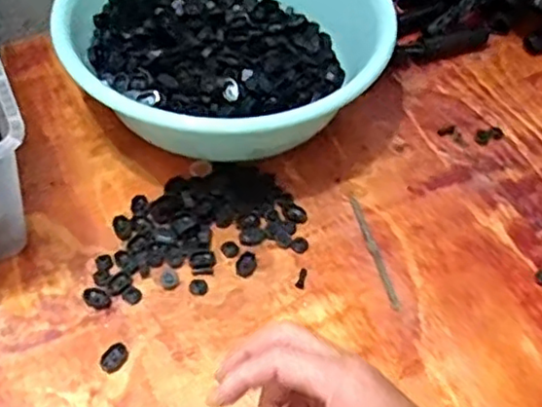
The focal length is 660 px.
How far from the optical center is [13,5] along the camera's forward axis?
0.671 meters

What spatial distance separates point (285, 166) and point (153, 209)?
131 mm

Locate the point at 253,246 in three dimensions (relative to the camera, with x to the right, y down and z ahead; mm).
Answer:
(-15, 36, 553)

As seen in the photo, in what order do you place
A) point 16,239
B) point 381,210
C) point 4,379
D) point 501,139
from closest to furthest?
point 4,379, point 16,239, point 381,210, point 501,139

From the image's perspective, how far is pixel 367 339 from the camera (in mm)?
509

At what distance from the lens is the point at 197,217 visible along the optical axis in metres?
0.558

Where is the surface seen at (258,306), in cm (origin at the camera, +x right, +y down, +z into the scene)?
(-1.0, 8.1, 51.9)

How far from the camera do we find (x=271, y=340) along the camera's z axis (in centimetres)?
39.1

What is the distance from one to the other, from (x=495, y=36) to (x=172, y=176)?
15.74 inches

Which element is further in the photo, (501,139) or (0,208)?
(501,139)

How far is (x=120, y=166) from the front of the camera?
601mm

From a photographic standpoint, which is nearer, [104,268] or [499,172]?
[104,268]

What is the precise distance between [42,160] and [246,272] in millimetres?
225

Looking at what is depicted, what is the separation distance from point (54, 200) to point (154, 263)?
4.56 inches

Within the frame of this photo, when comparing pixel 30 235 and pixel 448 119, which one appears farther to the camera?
pixel 448 119

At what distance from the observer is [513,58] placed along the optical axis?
28.22 inches

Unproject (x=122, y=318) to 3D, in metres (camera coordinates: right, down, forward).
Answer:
(-0.115, 0.089, 0.510)

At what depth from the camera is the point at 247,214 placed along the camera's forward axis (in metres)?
0.572

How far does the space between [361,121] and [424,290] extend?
19.4 cm

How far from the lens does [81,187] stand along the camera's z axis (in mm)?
588

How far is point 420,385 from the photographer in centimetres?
48.7

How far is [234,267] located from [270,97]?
0.178 meters

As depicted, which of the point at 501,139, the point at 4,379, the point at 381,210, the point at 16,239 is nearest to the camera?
the point at 4,379
